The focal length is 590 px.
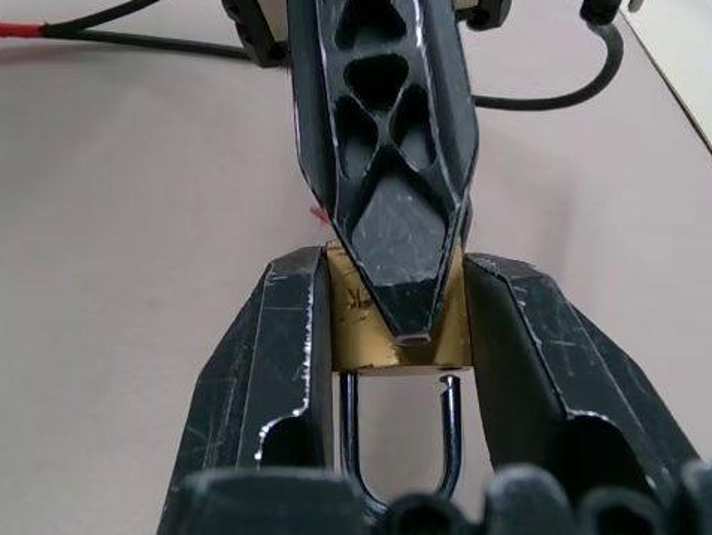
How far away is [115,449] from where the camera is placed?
0.637 ft

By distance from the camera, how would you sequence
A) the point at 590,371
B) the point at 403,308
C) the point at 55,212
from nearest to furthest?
the point at 590,371 < the point at 403,308 < the point at 55,212

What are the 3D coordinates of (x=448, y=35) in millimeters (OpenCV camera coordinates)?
(15, -38, 95)

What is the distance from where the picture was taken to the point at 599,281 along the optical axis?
0.262 m

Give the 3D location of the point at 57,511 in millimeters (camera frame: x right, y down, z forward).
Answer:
(-91, 75, 183)

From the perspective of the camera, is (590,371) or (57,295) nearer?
(590,371)

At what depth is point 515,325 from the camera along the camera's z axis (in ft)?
0.258

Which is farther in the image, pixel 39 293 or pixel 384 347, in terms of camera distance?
pixel 39 293

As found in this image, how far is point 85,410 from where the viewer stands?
0.649 ft

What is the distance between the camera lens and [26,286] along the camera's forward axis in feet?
0.703

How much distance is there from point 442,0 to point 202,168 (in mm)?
178

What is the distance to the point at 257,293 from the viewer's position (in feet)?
0.292

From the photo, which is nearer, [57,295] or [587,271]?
[57,295]

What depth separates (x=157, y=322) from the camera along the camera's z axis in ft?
0.712

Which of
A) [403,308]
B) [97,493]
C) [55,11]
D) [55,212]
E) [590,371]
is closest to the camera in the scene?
[590,371]

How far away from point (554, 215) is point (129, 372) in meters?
0.195

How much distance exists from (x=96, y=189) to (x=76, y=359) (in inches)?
2.90

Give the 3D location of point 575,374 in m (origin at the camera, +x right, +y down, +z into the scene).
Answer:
(0.025, 0.012, 0.067)

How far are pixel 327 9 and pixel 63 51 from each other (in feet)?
0.753

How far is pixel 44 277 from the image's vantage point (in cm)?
21.8

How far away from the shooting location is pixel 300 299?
0.279ft

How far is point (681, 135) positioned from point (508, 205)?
0.420 feet
